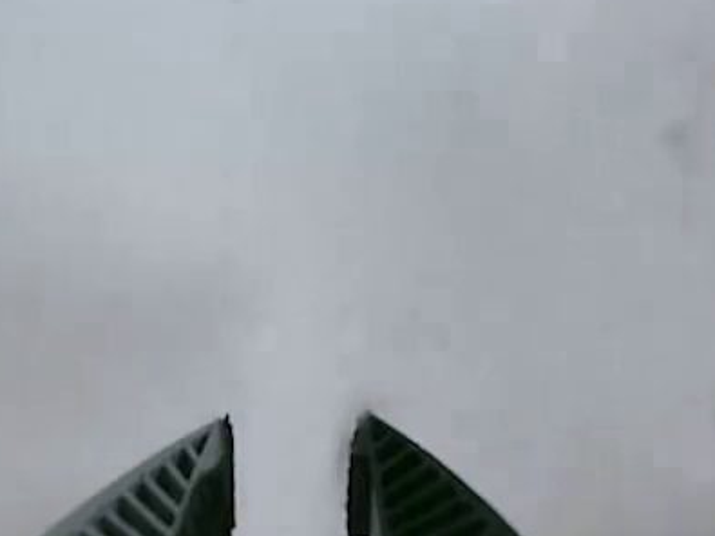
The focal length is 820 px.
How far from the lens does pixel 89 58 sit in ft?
0.519

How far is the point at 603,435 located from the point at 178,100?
10.9cm

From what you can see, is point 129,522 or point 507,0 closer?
point 129,522

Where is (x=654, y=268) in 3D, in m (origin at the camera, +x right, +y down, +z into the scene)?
(0.060, 0.000, 0.177)

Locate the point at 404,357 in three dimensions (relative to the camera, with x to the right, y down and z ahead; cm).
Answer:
(0.9, 1.8, 16.8)

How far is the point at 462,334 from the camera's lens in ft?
0.558

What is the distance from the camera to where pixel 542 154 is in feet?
0.570

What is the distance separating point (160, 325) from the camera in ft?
0.524

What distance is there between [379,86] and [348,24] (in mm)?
14

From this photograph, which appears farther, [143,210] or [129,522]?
[143,210]

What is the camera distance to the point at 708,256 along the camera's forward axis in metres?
0.179

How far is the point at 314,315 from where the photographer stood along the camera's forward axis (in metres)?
0.165

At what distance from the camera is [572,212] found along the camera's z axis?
0.572ft

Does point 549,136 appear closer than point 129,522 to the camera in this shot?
No

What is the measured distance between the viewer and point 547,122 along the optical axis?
0.571 ft

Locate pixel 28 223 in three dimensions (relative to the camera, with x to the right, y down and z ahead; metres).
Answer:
(-0.064, -0.009, 0.155)

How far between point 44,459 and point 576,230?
0.381 feet

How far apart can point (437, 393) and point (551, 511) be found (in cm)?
3.3

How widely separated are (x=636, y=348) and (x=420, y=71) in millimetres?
71

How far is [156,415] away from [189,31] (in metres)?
0.076

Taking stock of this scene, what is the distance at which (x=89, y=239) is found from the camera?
0.517 feet
